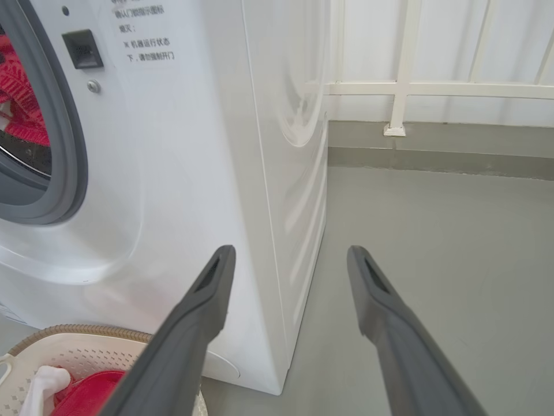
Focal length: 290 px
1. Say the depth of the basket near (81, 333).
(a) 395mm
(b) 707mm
a
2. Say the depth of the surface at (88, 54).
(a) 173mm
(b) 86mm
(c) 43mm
a
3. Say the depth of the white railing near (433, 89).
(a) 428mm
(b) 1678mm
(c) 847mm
c
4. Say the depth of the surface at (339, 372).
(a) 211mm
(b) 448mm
b
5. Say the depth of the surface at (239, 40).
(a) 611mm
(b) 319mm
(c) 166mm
c
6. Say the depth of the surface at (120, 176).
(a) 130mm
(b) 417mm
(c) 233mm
c
